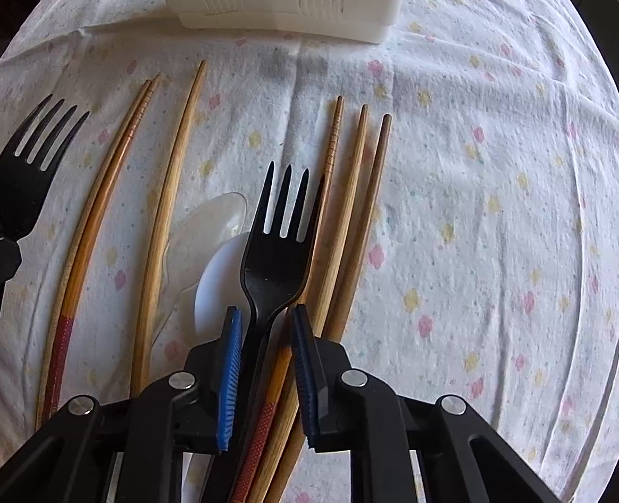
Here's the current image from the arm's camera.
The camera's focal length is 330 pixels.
Tell me the distance from the viewpoint to the surface at (26, 291). Use a full sentence.
The photo places the surface at (26, 291) at a depth of 0.139 m.
Tell me the distance from the viewpoint to the surface at (332, 9). Use a full sentence.
The photo places the surface at (332, 9) at a depth of 0.139 m.
Tell me the distance from the viewpoint to the surface at (213, 380). Use a full sentence.
The photo places the surface at (213, 380) at a depth of 0.080 m.
